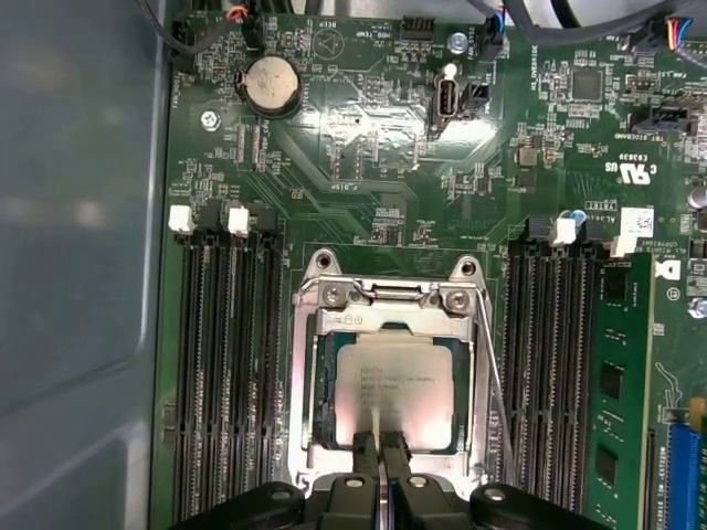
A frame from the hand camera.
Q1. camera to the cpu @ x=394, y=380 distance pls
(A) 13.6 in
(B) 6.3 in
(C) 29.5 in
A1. (B) 6.3 in

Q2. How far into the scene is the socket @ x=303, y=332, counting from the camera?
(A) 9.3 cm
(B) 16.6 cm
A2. (B) 16.6 cm

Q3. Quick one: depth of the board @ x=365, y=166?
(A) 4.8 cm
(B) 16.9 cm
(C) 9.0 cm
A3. (B) 16.9 cm

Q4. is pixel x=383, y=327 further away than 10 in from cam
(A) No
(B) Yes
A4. (A) No

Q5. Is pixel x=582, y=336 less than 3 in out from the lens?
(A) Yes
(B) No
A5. (B) No

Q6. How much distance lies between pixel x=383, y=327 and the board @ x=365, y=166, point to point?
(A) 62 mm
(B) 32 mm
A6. (A) 62 mm

